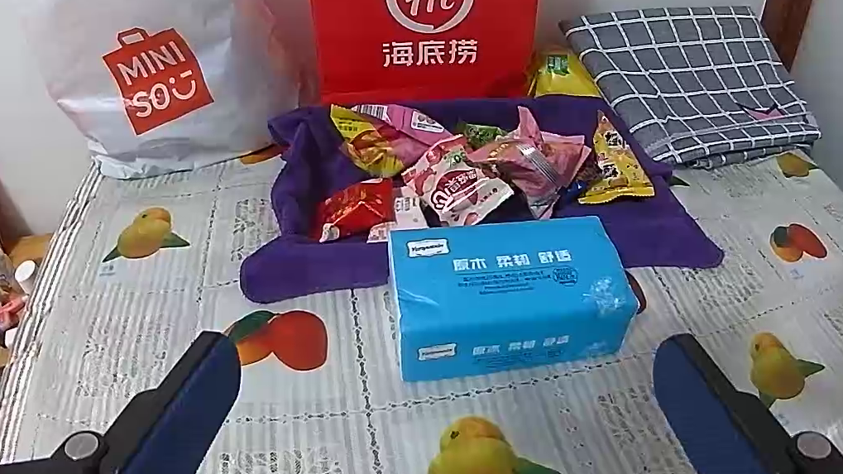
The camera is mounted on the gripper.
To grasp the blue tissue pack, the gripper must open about 4 in.
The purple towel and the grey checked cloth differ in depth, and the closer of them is the purple towel.
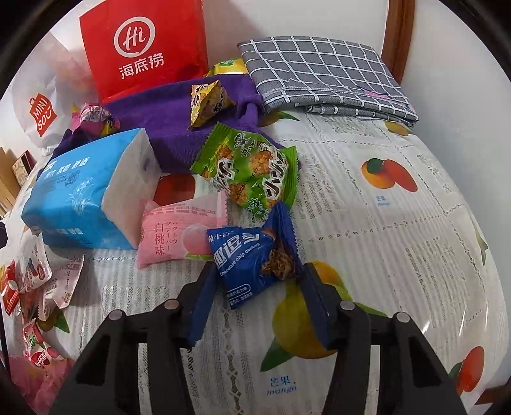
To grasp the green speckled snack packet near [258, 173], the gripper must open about 2 in.
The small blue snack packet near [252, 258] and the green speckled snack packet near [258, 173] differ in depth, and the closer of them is the small blue snack packet.
